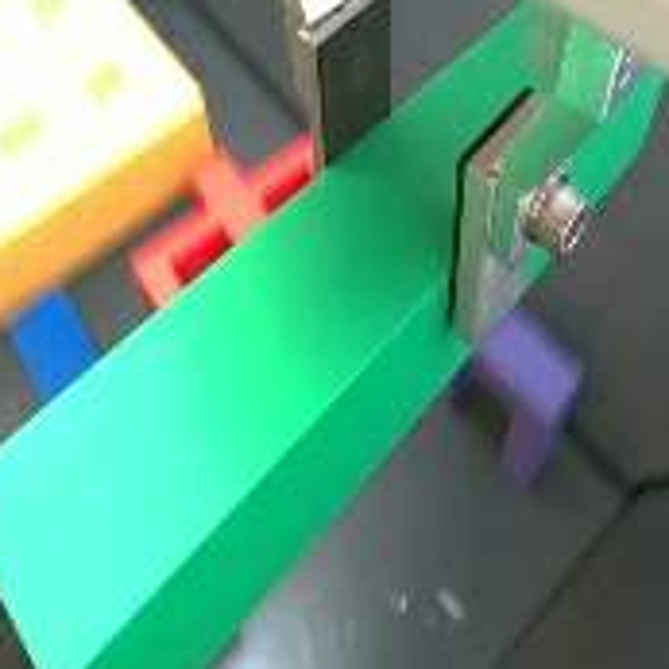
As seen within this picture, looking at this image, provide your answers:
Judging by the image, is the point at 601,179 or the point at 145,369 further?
the point at 601,179

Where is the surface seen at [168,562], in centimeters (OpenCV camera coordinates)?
(-2.9, 3.0, 10.7)

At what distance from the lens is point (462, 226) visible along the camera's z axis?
127 millimetres

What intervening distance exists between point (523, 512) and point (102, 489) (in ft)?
0.985

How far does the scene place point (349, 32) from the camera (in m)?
0.147

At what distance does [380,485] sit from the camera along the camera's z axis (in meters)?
0.374

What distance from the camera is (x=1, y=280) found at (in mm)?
427

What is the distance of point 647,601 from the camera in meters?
0.293

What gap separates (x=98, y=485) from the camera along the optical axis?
0.115m

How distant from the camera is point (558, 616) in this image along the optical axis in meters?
0.316

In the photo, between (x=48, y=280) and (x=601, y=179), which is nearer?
(x=601, y=179)

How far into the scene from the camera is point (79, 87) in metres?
0.475

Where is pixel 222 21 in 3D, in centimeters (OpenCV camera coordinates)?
(-10.3, -21.8, 57.9)

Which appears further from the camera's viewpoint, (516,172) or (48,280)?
(48,280)

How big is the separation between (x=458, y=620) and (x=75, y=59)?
1.380 ft

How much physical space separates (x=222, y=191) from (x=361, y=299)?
0.338 meters

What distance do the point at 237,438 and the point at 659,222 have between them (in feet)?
1.030

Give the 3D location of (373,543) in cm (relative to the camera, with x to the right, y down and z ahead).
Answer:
(2.4, 9.4, 35.8)

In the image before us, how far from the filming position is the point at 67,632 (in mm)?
103

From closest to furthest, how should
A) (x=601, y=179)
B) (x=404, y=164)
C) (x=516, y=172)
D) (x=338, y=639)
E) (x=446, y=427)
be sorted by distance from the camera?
(x=516, y=172)
(x=404, y=164)
(x=601, y=179)
(x=338, y=639)
(x=446, y=427)

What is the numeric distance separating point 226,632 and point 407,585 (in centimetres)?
23.3

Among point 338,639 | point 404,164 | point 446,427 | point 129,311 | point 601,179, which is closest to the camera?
point 404,164

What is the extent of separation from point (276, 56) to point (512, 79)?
402 millimetres
